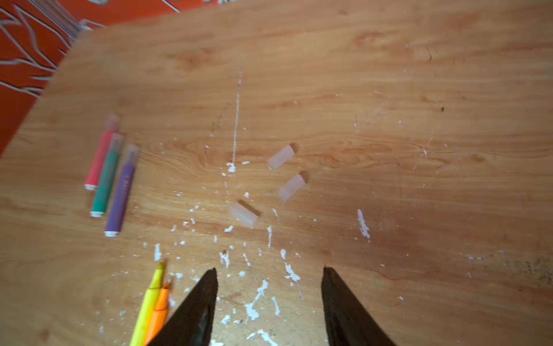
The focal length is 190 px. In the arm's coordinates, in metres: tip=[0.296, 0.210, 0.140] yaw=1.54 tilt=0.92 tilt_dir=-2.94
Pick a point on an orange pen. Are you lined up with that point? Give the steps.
Orange pen: at (158, 313)
Going straight down, the gripper lands at: (301, 267)
Offset right in the image: about -0.160 m
Offset up in the image: about -0.044 m
Image right, in the arm's axes = (cos(yaw), sin(yaw)) = (cos(1.54), sin(1.54)) = (0.031, 1.000)
Image up, in the arm's axes = (-sin(yaw), cos(yaw)) = (-1.000, 0.031)
Move = offset right * image right + offset up * image up = -0.160 * (0.031, 1.000) + (-0.044) * (-1.000, 0.031) = (0.039, -0.161) m
Target = tip + move = (0.296, 0.210) + (0.039, -0.161) = (0.335, 0.049) m
Distance to move = sqrt(0.039^2 + (-0.161)^2) = 0.166 m
Lined up (within 0.02 m)? 0.166 >= 0.02, so no
